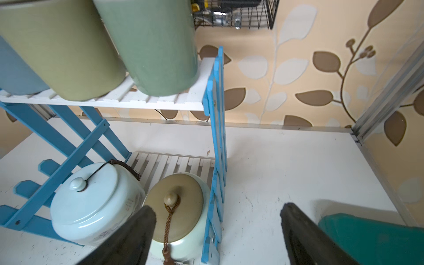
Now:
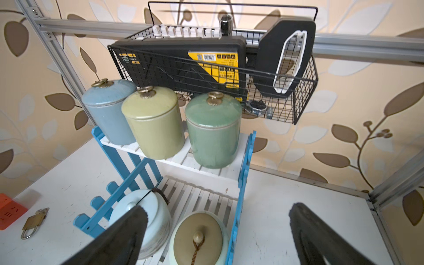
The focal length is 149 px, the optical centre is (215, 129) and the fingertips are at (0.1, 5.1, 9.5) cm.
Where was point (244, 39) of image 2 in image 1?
out of view
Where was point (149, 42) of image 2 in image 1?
out of view
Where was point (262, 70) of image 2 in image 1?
out of view
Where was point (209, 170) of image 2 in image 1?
[159, 99]
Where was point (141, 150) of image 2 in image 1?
[58, 94]
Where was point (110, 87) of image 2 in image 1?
out of view
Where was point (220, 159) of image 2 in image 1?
[172, 79]
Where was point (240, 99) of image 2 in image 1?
[196, 7]
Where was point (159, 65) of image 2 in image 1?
out of view
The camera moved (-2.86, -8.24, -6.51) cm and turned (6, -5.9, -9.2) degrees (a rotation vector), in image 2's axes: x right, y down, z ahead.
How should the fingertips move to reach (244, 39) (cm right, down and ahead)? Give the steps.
Same point in image 1: out of view, so can't triangulate
Estimated depth ~ 22.6 cm
Right of the camera ~ 4.3 cm
Down from the camera ~ -12.7 cm
Offset = (right, down, depth) - fingertips = (4.3, -12.7, 22.6) - (0.1, 5.1, 9.5) = (4.2, -17.8, 13.1) cm
Would the fingertips close on that exact spot? no
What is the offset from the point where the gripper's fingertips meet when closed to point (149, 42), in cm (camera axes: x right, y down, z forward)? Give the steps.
Same point in image 1: out of view, so can't triangulate
Estimated depth ~ 25.1 cm
Right of the camera ~ -11.2 cm
Down from the camera ~ -13.8 cm
Offset = (right, down, depth) - fingertips = (-11.2, -13.8, 25.1) - (0.1, 5.1, 9.5) = (-11.3, -18.9, 15.6) cm
Would the fingertips close on that exact spot? no
